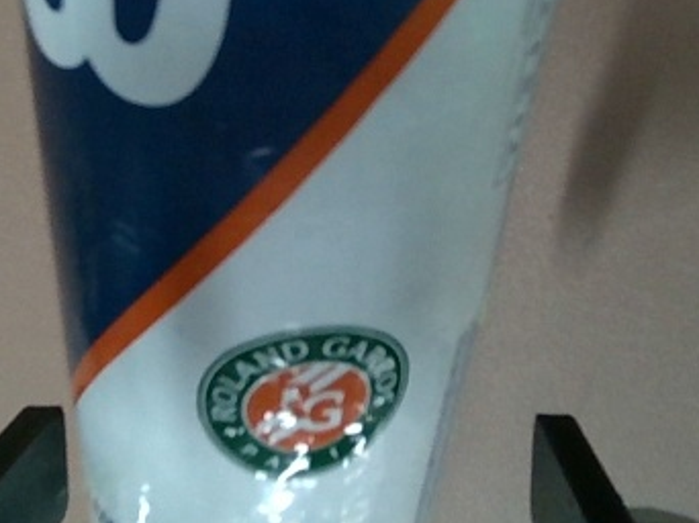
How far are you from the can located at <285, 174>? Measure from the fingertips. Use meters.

Approx. 0.10 m.

